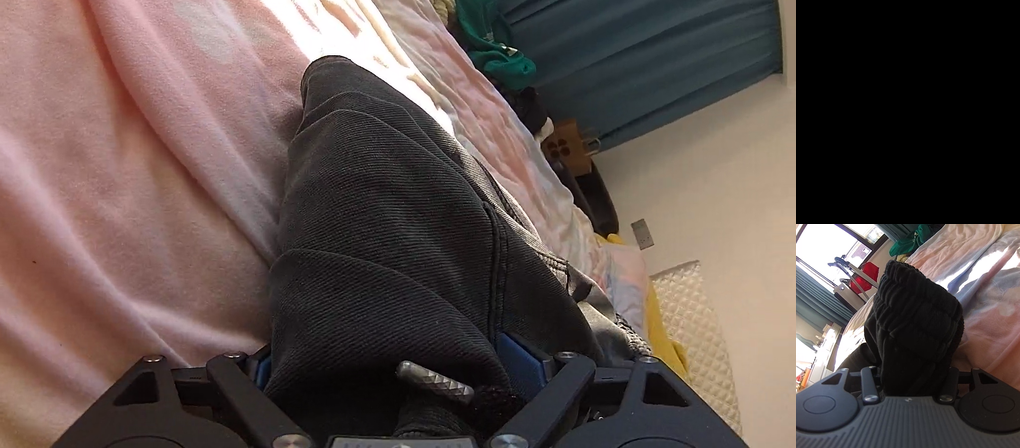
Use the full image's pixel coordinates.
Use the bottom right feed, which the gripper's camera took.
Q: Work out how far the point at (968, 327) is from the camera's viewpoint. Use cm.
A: Maybe 16.4 centimeters.
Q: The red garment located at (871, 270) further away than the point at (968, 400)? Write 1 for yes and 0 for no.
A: 1
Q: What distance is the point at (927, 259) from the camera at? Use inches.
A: About 17.2 inches from the camera.
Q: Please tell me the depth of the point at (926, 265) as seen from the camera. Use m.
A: Close to 0.408 meters.
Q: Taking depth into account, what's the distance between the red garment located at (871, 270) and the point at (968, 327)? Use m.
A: approx 1.310 meters
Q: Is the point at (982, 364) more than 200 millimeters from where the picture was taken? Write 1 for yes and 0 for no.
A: 0
